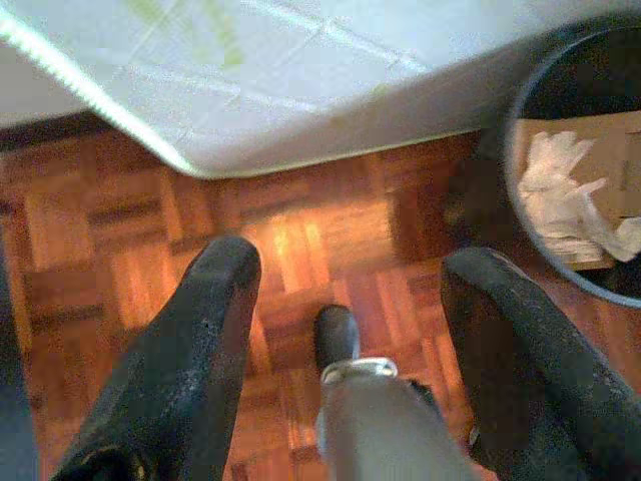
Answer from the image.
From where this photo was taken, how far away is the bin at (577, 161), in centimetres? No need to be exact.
51 centimetres
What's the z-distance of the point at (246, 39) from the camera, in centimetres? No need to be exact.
28 centimetres
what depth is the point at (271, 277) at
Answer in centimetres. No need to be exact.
66 centimetres
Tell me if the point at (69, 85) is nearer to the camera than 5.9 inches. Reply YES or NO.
NO
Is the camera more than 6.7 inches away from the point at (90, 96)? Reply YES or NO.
YES
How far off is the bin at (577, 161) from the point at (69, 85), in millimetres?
541 millimetres
